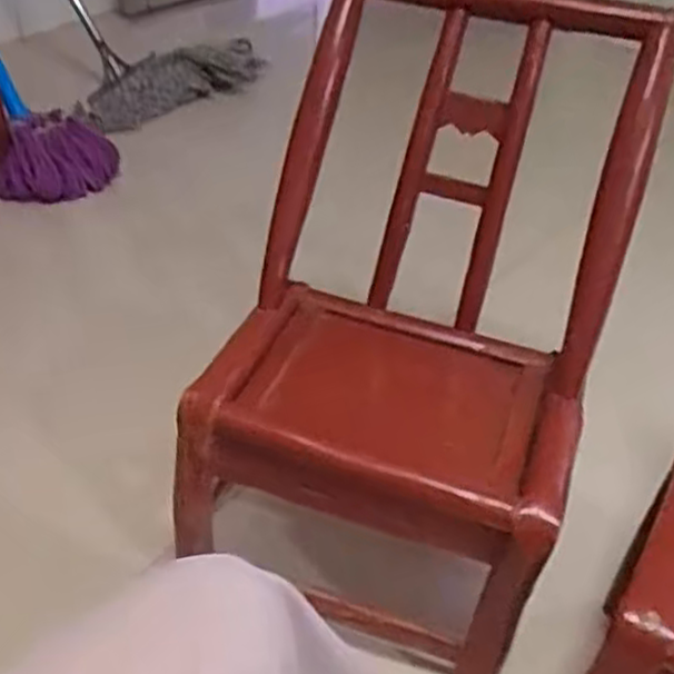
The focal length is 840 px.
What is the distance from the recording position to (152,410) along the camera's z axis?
5.302 feet

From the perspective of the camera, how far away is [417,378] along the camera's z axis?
3.274ft

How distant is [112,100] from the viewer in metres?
1.837

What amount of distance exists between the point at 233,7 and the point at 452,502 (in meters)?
2.366

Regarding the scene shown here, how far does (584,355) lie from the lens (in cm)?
85.3

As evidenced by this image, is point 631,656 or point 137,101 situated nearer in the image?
point 631,656

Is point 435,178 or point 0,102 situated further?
point 0,102

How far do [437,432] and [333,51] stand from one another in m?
0.468

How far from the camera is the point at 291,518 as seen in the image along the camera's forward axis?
3.578 ft

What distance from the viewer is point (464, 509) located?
0.774 metres

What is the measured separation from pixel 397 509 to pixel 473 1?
0.507m

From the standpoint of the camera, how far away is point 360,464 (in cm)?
79.3

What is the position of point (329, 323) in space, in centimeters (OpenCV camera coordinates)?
(-0.9, -1.6, 96.7)

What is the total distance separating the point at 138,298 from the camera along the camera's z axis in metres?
1.693

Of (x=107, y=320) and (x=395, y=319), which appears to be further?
(x=107, y=320)

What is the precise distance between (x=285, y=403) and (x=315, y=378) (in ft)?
0.212

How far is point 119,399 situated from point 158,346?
0.424ft

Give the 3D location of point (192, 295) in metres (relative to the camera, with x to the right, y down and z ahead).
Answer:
(-0.287, -0.083, 1.648)

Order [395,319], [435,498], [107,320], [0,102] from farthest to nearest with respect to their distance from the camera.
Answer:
1. [107,320]
2. [0,102]
3. [395,319]
4. [435,498]

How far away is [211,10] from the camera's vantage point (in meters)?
2.759

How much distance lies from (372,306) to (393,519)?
254mm

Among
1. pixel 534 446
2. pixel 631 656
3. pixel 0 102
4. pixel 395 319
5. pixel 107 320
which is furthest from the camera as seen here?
pixel 107 320

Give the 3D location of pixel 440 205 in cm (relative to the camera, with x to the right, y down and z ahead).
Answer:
(11.1, -14.2, 90.4)
